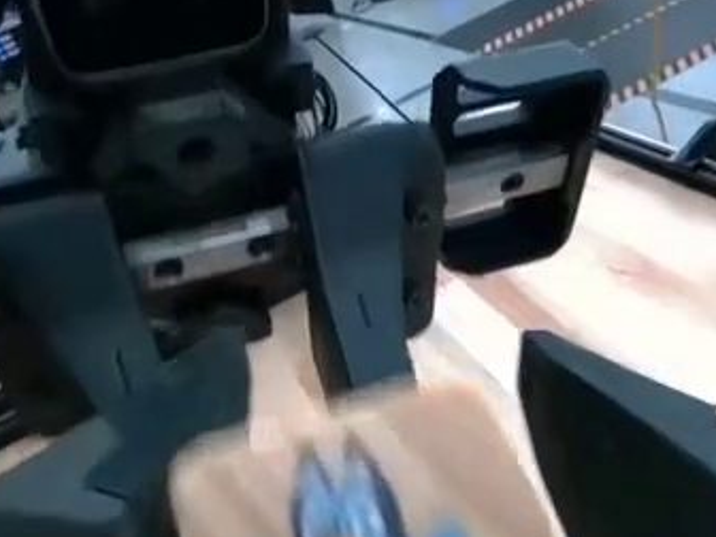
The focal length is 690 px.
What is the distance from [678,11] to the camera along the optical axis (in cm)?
314.6

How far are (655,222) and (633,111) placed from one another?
2099 millimetres

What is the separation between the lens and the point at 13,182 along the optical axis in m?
0.131

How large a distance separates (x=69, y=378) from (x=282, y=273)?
6.3 cm

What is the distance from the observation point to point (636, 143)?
0.720 m

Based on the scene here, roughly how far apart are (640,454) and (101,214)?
0.098 m

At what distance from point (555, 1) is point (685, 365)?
358.9cm

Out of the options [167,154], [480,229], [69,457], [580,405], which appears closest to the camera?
[69,457]

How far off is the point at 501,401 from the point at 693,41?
2.863 m

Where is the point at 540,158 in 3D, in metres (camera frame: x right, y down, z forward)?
(0.045, -0.027, 0.173)

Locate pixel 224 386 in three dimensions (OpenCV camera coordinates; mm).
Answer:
(-17, 15, 89)

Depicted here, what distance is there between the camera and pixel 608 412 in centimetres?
8.2

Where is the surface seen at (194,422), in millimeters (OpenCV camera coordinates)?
(-18, 17, 78)

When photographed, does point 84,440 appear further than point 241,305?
No

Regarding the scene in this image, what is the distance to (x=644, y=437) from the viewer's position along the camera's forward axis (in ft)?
0.246

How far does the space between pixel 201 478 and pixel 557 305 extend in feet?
1.821

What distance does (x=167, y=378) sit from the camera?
85mm

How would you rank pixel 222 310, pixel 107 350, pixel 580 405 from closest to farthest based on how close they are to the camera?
pixel 580 405
pixel 107 350
pixel 222 310

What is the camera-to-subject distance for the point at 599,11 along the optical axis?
343.8 cm

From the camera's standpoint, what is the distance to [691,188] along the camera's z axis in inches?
26.09

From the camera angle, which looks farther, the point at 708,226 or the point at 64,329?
the point at 708,226

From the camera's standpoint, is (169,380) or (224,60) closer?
(169,380)

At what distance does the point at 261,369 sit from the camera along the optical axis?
2.109ft
